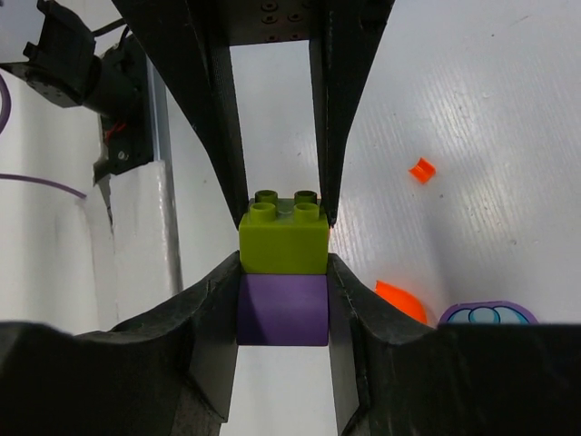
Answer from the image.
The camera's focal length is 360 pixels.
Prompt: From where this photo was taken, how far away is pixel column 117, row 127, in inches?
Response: 18.5in

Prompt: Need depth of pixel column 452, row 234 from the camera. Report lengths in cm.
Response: 28.7cm

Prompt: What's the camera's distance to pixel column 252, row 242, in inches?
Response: 5.0in

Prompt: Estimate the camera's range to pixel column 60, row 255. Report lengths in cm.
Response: 50.8cm

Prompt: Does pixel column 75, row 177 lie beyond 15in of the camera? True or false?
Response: true

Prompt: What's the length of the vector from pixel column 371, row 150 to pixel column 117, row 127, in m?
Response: 0.343m

